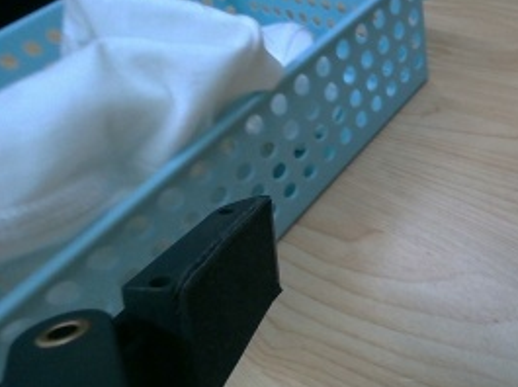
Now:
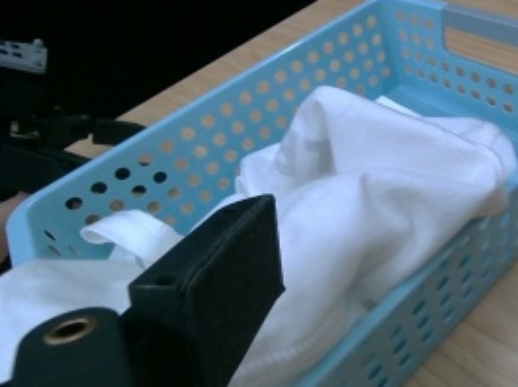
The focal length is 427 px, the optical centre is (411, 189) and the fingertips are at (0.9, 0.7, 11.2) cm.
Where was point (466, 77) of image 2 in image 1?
[304, 3]
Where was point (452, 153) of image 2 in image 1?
[214, 26]
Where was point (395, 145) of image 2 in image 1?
[154, 23]
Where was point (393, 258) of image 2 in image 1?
[157, 133]
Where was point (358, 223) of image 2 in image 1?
[91, 84]
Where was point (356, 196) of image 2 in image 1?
[92, 61]
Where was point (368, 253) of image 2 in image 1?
[111, 117]
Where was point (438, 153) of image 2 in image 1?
[199, 27]
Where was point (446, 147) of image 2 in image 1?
[207, 21]
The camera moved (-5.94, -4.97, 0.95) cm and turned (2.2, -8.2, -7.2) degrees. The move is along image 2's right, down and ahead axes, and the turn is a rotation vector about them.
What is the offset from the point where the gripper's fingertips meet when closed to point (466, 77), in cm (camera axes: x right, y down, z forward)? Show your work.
Match in image 1: (304, 3)
Lens distortion: small
With the camera's turn undone = (304, 3) rotated by (-2.2, 8.2, 7.2) degrees = (390, 18)
Parallax in x = 390 - 466 = -76 px
Pixels from centre = 390 - 411 = -21 px
Depth = (focal length × move right - pixels from centre × move ahead) / parallax = (427 × (-5.94) - (-21) × 0.95) / (-76) = (-2536.38 - (-19.95)) / (-76) = -2516.43 / (-76) = 33.1 cm
Right of the camera = (x - centre x) × depth / focal length = (466 - 411) × 33.1 / 427 = 4.3 cm
Down from the camera = (y - centre y) × depth / focal length = (77 - 189) × 33.1 / 427 = -8.7 cm
From the fingertips = (right, down, depth) - fingertips = (4.3, -8.7, 33.1) - (0.9, 0.7, 11.2) = (3.4, -9.4, 21.9) cm
Would the fingertips close on that exact spot? no
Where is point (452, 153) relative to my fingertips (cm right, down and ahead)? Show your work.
Match in image 1: (214, 26)
Lens distortion: small
With the camera's turn undone = (214, 26) rotated by (-2.2, 8.2, 7.2) degrees = (305, 34)
Parallax in x = 305 - 452 = -147 px
Pixels from centre = 305 - 411 = -106 px
Depth = (focal length × move right - pixels from centre × move ahead) / parallax = (427 × (-5.94) - (-106) × 0.95) / (-147) = (-2536.38 - (-100.7)) / (-147) = -2435.68 / (-147) = 16.6 cm
Right of the camera = (x - centre x) × depth / focal length = (452 - 411) × 16.6 / 427 = 1.6 cm
Down from the camera = (y - centre y) × depth / focal length = (153 - 189) × 16.6 / 427 = -1.4 cm
From the fingertips = (right, down, depth) - fingertips = (1.6, -1.4, 16.6) - (0.9, 0.7, 11.2) = (0.7, -2.1, 5.4) cm
Would the fingertips close on that exact spot? no
